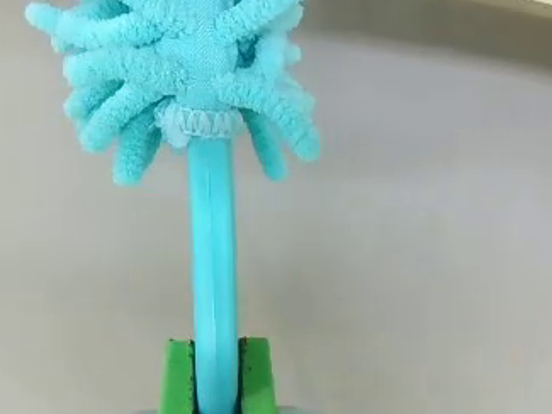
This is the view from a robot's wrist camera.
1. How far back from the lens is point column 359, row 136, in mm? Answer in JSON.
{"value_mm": 369}
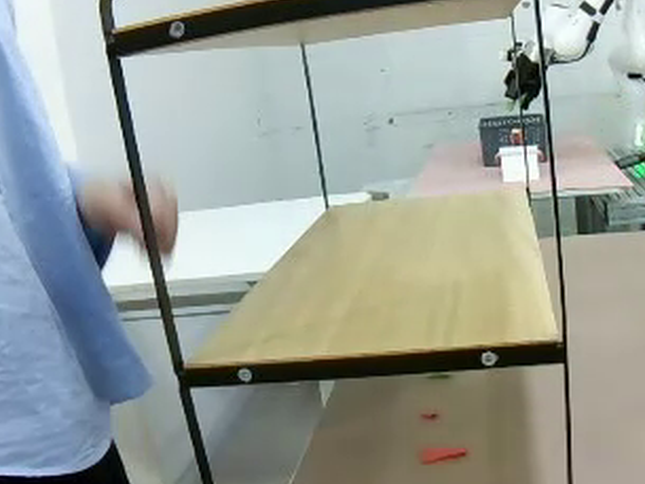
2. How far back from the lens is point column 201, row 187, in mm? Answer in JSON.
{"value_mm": 2822}
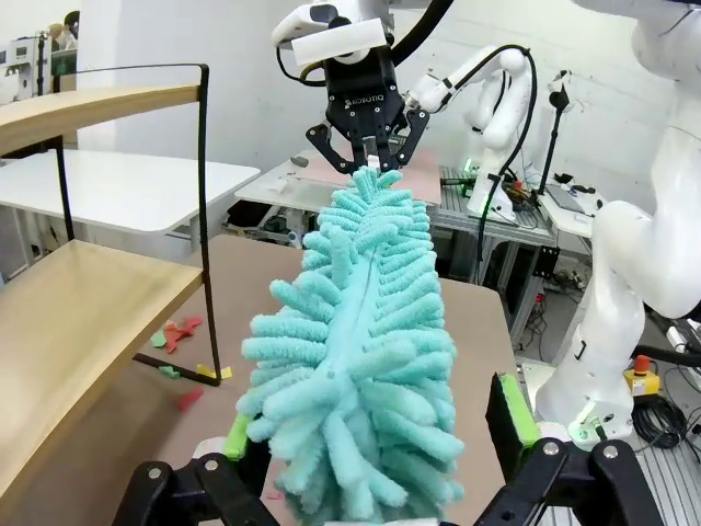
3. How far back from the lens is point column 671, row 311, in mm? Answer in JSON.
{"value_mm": 404}
